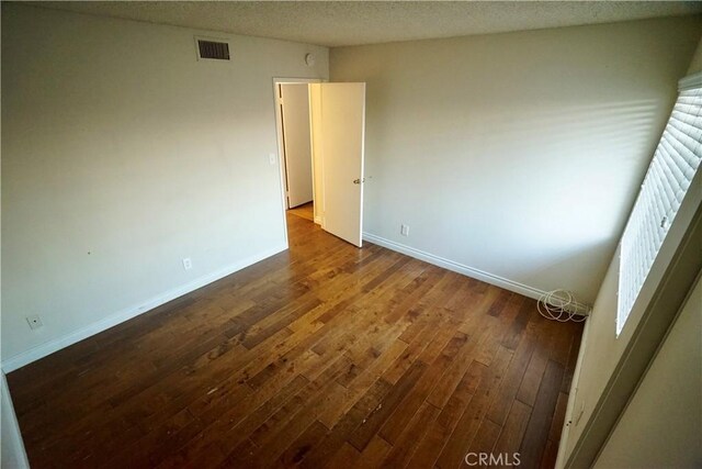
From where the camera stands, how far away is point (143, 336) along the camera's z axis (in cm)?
251

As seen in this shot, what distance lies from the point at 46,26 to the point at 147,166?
97cm

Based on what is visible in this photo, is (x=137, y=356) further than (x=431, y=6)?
Yes

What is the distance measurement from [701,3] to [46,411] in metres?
4.42

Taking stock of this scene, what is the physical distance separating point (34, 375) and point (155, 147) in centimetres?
184

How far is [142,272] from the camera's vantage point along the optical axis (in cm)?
271

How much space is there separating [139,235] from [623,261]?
140 inches

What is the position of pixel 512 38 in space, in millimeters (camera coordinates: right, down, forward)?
(1313, -1584, 2486)

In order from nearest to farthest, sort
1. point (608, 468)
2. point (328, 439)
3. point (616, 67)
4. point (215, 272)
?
point (608, 468), point (328, 439), point (616, 67), point (215, 272)

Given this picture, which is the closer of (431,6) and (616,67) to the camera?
(431,6)

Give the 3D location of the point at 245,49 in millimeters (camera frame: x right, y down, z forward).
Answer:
(-979, -1704, 2834)

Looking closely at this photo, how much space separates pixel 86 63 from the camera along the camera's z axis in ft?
6.73

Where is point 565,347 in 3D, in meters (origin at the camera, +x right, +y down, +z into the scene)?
(1.69, 0.89, 2.42)

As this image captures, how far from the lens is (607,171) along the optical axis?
2342 mm

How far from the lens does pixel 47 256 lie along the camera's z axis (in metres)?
2.18

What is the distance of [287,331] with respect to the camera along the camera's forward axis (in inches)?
101

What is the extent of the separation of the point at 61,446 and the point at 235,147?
248cm

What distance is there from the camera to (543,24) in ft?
7.18

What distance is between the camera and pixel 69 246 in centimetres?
226

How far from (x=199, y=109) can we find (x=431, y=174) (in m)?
2.33

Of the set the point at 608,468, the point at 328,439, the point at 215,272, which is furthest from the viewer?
the point at 215,272

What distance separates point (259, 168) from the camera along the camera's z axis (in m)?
3.32

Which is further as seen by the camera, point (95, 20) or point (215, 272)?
point (215, 272)
